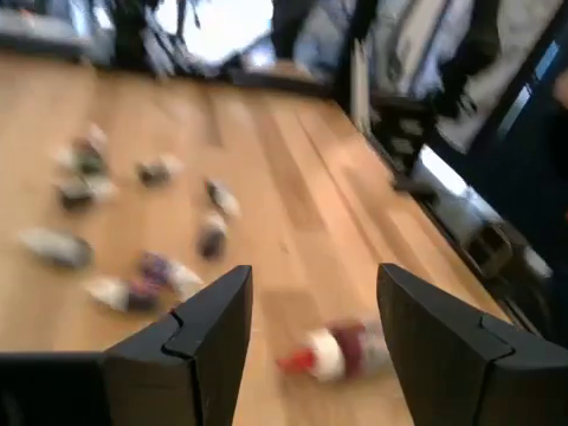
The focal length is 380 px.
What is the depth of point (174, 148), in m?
0.45
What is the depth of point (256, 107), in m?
0.61
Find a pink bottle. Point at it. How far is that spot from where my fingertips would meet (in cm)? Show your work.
Where the fingertips would meet: pixel (318, 283), depth ≈ 11.0 cm
Pink bottle: pixel (342, 353), depth ≈ 24.7 cm
Forward = object depth − fingertip depth = 24.7 − 11.0 = 13.7 cm
Right of the fingertips ≈ 2.8 cm
Down from the fingertips ≈ 6.9 cm
Straight-line distance = √(forward² + right² + down²) = √(13.7² + 2.8² + 6.9²) = 15.6 cm
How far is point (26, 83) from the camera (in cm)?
49.2
